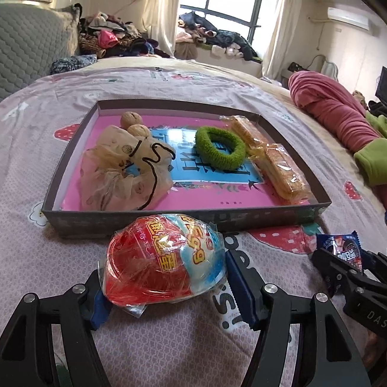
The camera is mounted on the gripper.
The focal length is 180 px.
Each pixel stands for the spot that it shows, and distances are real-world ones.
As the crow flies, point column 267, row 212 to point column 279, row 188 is 0.060 m.
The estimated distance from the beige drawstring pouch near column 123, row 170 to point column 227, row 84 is 0.627 m.
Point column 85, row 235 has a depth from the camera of 0.125 m.
